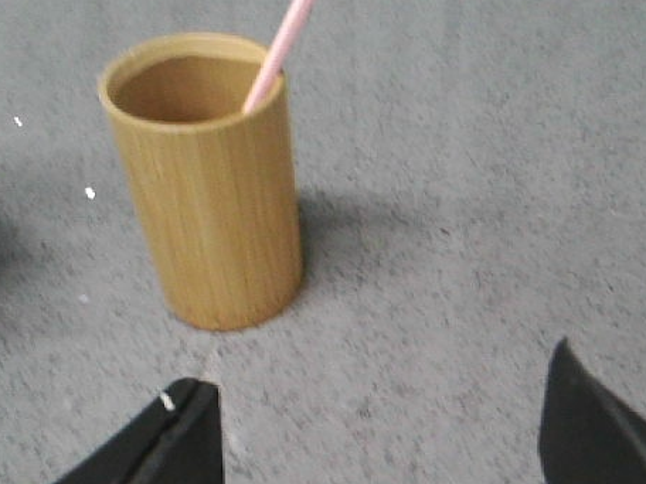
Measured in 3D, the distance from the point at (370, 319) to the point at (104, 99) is 17.5 centimetres.
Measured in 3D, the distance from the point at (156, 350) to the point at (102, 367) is 2.7 centimetres.
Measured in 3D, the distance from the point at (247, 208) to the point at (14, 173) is 24.4 centimetres.
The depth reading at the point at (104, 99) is 31.0 centimetres.
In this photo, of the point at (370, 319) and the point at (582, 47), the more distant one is the point at (582, 47).
